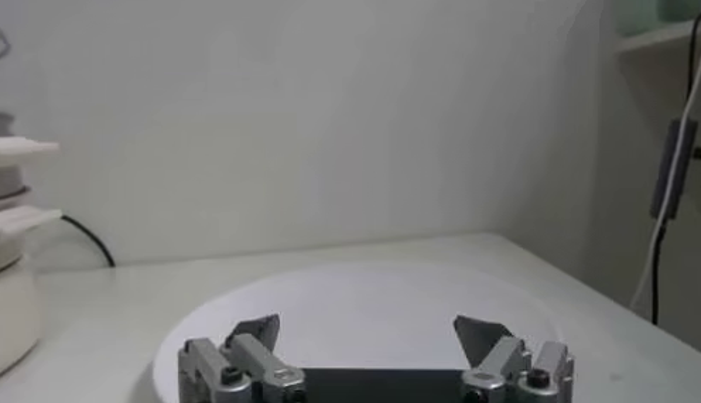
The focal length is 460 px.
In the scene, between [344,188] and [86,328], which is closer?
[86,328]

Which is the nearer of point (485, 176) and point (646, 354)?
point (646, 354)

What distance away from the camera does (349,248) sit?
2.284 ft

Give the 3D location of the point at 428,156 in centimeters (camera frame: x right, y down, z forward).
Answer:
(11.7, -6.7, 69.8)

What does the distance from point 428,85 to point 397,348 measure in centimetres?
41.6

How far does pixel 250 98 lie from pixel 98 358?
1.250ft

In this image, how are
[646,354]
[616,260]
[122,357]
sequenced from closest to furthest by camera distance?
[646,354] < [122,357] < [616,260]

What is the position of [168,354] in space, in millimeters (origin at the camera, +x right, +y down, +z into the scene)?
(-142, 119, 355)

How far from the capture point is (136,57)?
62.2 centimetres

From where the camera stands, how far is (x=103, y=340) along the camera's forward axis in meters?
0.436

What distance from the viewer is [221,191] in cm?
66.1

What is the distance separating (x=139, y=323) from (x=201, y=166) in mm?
250

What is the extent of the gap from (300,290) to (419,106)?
0.334 meters

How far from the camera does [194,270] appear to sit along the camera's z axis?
2.061 ft

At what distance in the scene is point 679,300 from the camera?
819 mm

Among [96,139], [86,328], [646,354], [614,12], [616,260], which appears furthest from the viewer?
[616,260]

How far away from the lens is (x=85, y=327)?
466mm

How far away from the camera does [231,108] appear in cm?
64.4

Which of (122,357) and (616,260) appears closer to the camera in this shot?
(122,357)

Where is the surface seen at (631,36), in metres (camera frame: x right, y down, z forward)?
(0.419, -0.246, 0.696)

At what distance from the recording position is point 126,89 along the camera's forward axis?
626 mm

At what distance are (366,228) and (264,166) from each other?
0.582ft

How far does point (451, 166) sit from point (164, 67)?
43.3 cm
